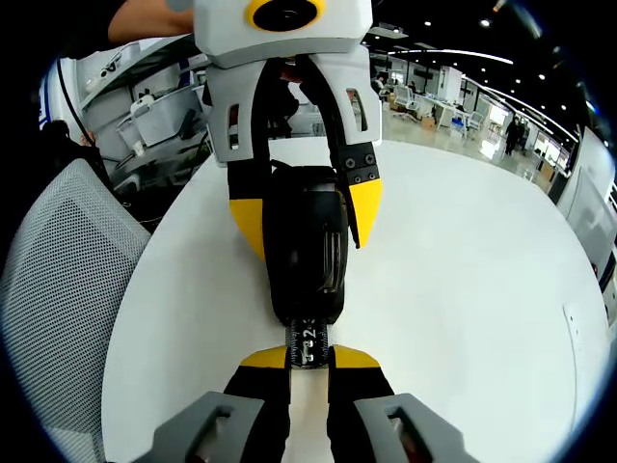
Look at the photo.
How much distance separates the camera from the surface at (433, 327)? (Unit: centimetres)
approx. 13 cm
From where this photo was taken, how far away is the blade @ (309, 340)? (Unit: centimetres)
approx. 11 cm
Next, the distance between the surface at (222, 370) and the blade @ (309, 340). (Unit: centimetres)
approx. 7 cm
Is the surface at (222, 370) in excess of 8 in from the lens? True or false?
false
